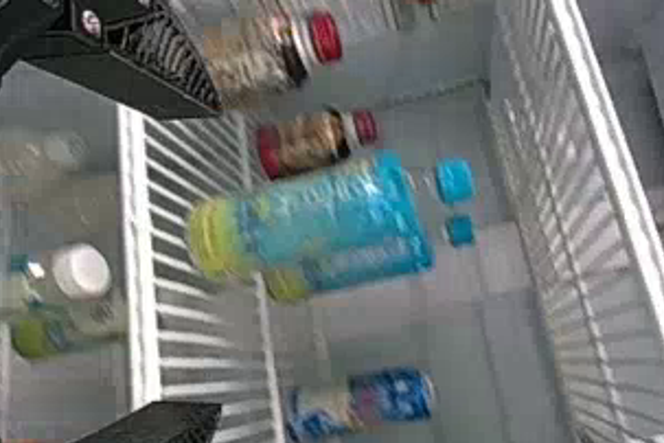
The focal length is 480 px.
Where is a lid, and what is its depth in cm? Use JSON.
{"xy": [79, 264], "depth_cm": 37.3}
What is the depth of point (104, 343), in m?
0.487
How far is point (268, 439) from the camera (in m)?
0.401
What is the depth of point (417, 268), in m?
0.455
